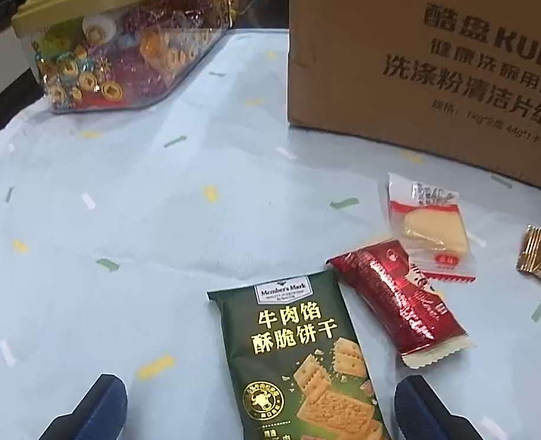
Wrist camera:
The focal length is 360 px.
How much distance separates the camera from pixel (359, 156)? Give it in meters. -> 0.21 m.
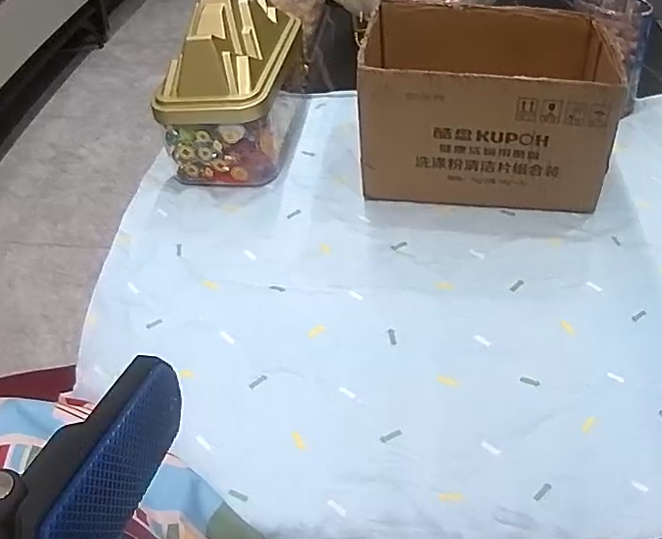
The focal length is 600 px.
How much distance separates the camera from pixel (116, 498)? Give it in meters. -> 0.09 m.
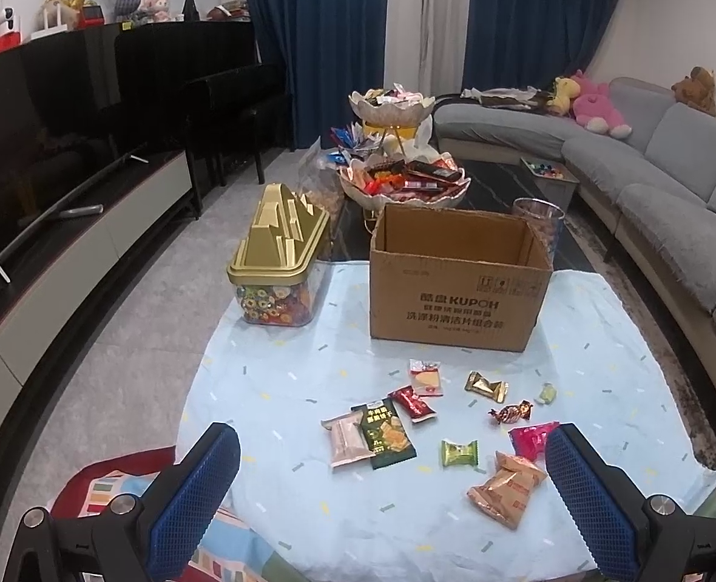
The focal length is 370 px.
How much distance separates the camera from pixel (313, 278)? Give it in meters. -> 0.60 m.
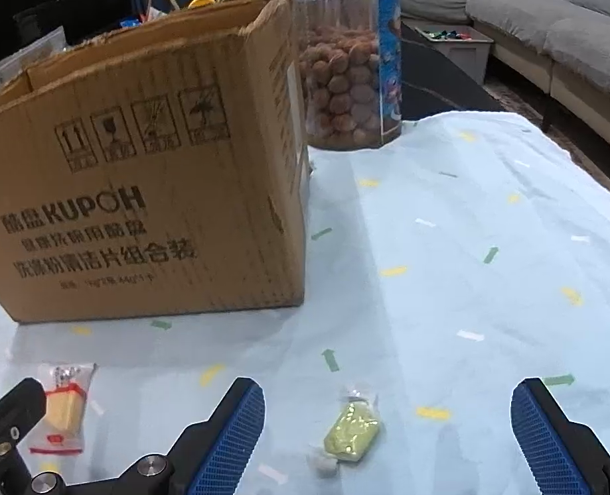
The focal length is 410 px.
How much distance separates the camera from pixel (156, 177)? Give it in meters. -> 0.17 m.
